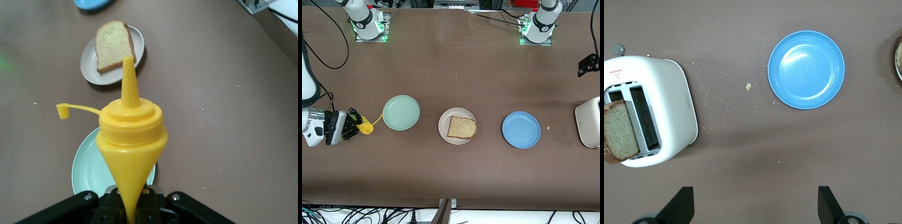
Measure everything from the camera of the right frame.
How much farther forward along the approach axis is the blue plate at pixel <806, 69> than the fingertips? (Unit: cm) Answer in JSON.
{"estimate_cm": 40.3}
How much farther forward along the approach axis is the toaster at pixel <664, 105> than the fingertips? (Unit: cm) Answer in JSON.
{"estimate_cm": 25.6}
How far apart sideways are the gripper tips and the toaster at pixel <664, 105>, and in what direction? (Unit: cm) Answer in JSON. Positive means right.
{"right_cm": -19.9}
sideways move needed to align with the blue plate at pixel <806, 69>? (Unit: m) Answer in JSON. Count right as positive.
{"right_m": 0.107}
